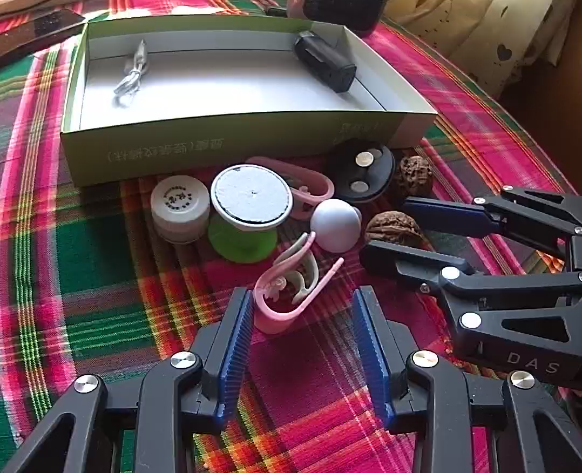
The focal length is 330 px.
From the lens, the long green box located at (215,145) is about 16 cm away.
The depth of the spot at pixel (183,19) is 21 cm.
Of the spot at pixel (20,281) and the spot at pixel (574,186), the one with the larger depth is the spot at pixel (574,186).
Measured from the camera, the farther of the white round container located at (179,207) and the spot at pixel (265,99) is the spot at pixel (265,99).
The camera's distance to the spot at pixel (423,341) comes out to 15 cm.
Out of the spot at pixel (403,379) and the spot at pixel (63,237), the one further from the camera is the spot at pixel (63,237).
